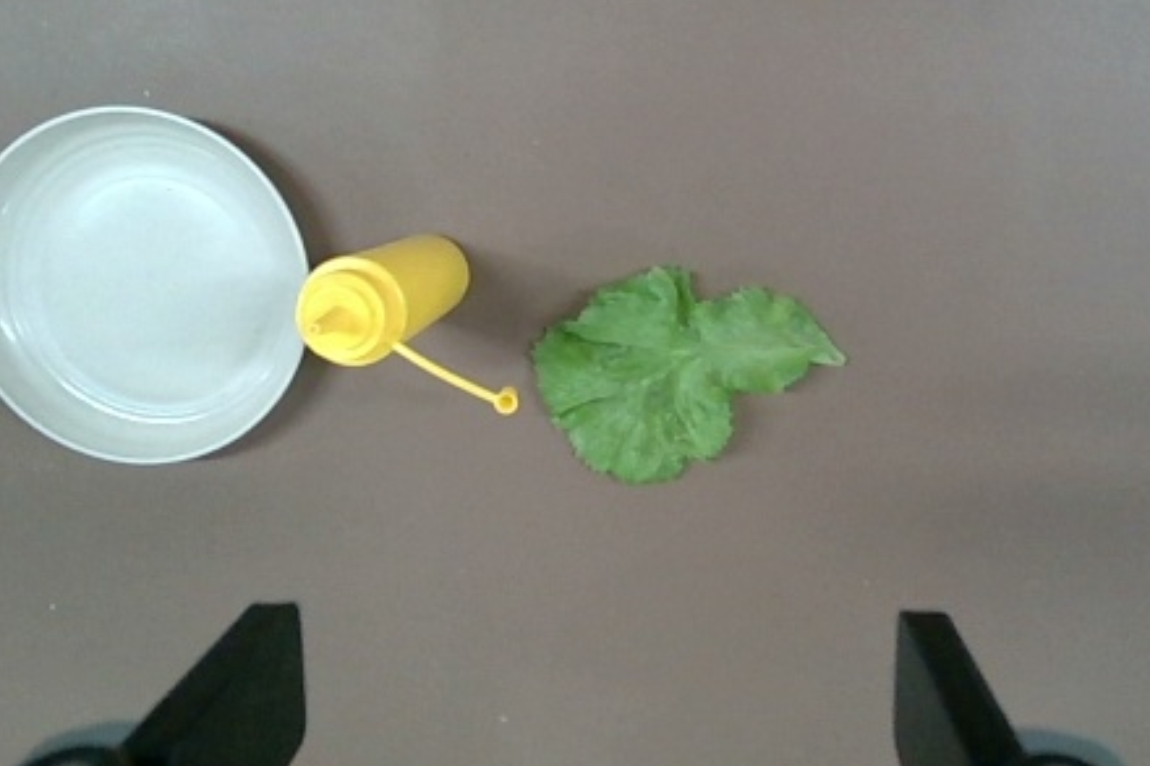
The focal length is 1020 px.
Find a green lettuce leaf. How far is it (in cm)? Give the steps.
Pixel: (644, 372)
Endpoints: (570, 436), (769, 291)
Size in pixels = √((769 − 570)² + (436 − 291)²) = 246 px
Real size ≈ 13.8 cm
Distance from the camera = focal length × real size ÷ size in pixels = 1020 × 13.8 ÷ 246 = 57.2 cm
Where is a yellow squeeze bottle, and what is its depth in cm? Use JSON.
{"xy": [364, 301], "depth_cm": 41.9}
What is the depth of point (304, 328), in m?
0.42
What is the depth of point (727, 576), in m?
0.59
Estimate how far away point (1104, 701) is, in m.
0.59
